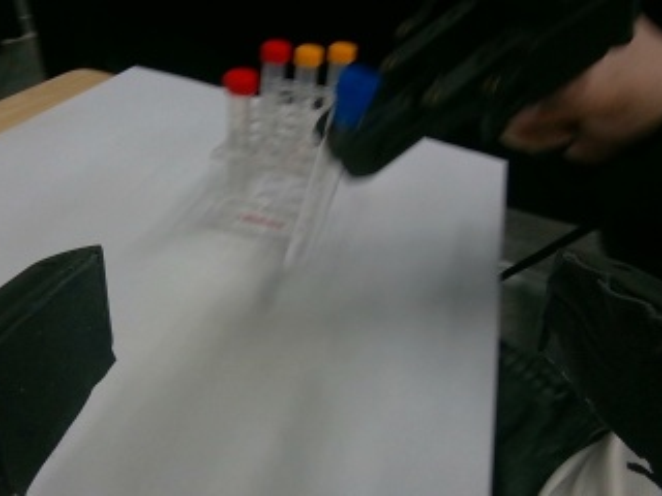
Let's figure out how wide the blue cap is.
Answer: That'd be about 0.6 inches.
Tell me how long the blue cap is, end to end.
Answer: About 1.0 inches.
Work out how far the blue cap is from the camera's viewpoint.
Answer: 7.2 inches.
